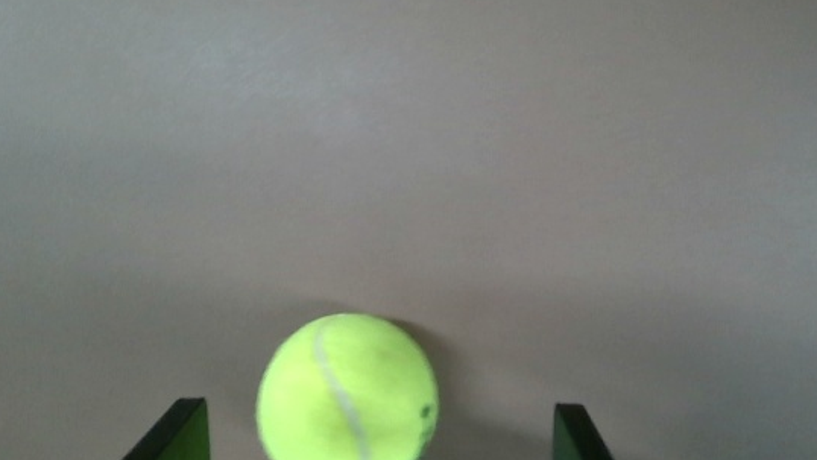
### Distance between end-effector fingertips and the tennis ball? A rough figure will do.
3 cm

